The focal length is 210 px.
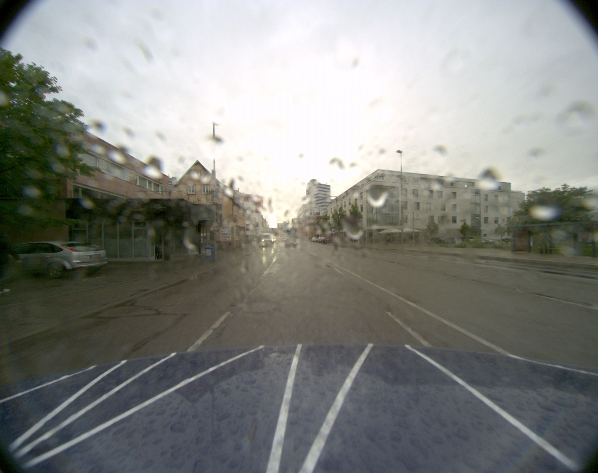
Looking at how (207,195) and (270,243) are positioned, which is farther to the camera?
(270,243)

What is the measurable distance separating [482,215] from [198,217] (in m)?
68.3

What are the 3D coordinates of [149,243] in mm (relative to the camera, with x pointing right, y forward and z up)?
(-10700, 14946, -297)

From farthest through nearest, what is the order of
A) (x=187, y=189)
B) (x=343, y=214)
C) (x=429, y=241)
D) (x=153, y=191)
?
(x=343, y=214), (x=429, y=241), (x=187, y=189), (x=153, y=191)

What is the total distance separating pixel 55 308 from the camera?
552cm

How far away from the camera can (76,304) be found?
5.86m

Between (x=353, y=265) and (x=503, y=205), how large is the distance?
70492 mm

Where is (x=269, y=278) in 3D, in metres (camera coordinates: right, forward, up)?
(-1.32, 8.92, -1.68)

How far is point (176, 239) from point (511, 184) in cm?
8503

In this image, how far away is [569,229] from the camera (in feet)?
59.2

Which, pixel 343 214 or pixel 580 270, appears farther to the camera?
pixel 343 214

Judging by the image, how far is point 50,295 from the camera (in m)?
6.52

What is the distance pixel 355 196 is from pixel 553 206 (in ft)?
127

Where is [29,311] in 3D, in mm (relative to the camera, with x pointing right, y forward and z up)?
(-6810, 5292, -1831)

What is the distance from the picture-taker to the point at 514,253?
1856 cm

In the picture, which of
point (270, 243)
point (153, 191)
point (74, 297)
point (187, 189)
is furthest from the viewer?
point (270, 243)

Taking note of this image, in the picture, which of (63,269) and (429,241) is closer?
(63,269)

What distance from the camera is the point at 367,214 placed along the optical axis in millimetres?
48302

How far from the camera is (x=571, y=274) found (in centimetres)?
792

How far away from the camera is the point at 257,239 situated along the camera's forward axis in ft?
208

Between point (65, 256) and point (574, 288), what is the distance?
17595 millimetres

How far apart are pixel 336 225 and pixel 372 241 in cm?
1091

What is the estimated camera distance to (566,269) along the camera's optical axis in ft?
30.1
